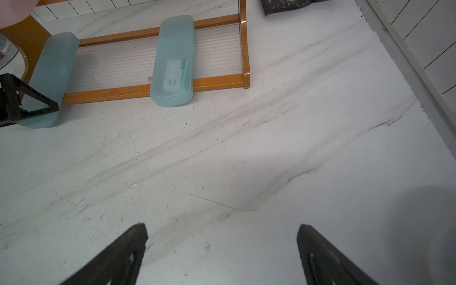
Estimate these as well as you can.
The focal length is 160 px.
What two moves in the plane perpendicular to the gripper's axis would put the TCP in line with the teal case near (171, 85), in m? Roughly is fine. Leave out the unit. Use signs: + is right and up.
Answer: -0.09, 0.05
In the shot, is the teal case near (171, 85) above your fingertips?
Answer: yes
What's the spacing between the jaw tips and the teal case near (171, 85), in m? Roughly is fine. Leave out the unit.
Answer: 0.25
